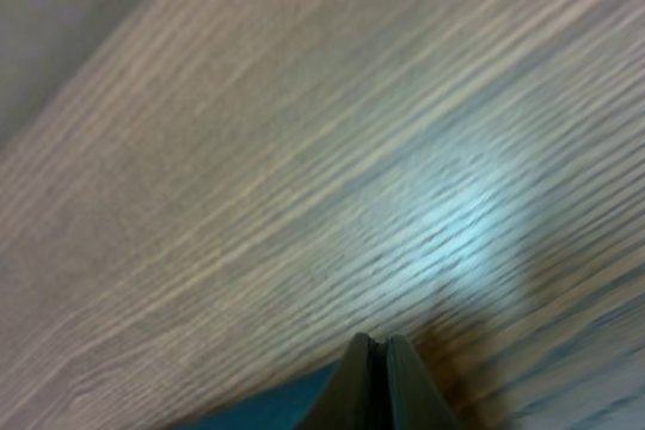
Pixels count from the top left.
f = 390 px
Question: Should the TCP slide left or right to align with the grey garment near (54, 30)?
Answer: left

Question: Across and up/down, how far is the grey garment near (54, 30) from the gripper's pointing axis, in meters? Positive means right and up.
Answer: -0.187, 0.075

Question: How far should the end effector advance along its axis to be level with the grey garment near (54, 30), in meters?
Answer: 0.170

